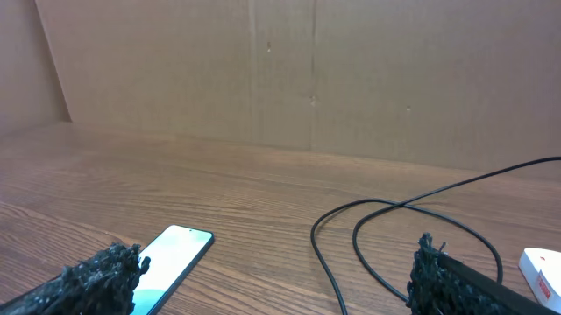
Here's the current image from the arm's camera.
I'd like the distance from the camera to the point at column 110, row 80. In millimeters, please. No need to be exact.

808mm

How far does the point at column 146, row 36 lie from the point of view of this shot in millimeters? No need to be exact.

707mm

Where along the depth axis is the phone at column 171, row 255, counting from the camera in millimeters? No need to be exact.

354mm

